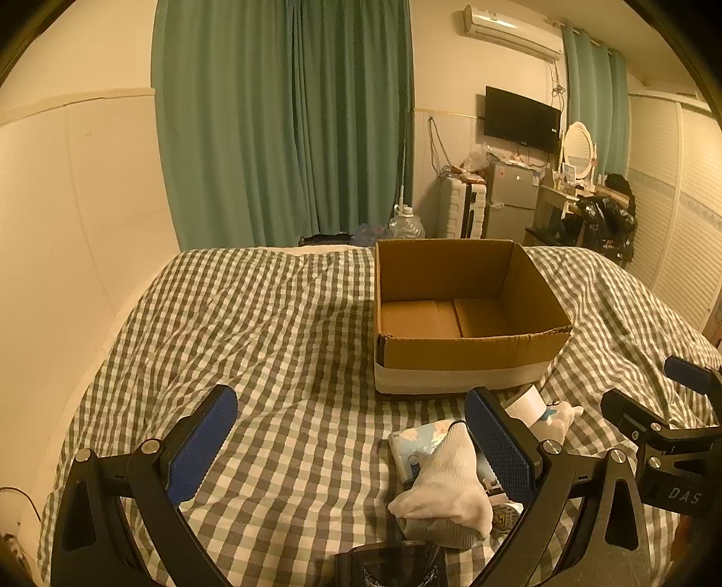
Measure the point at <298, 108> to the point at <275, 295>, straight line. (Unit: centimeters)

Best guess: 210 cm.

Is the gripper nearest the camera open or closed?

It is open.

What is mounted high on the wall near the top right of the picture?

It is a white air conditioner.

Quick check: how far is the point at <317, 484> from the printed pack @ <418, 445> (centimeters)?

approx 11 cm

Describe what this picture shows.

A gripper with dark blue pads reaches over a bed with a checked cover, where an open cardboard box and a small pile of items sit, with green curtains and furniture in the room behind.

